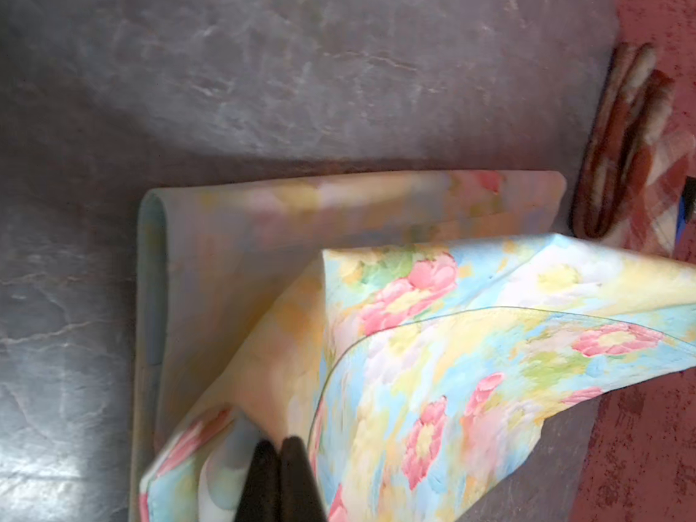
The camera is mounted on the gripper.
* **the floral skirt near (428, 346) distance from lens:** 23.9 centimeters
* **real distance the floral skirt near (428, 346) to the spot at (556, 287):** 7.2 centimeters
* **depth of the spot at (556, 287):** 24.2 centimeters
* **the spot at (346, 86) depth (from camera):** 19.4 centimeters
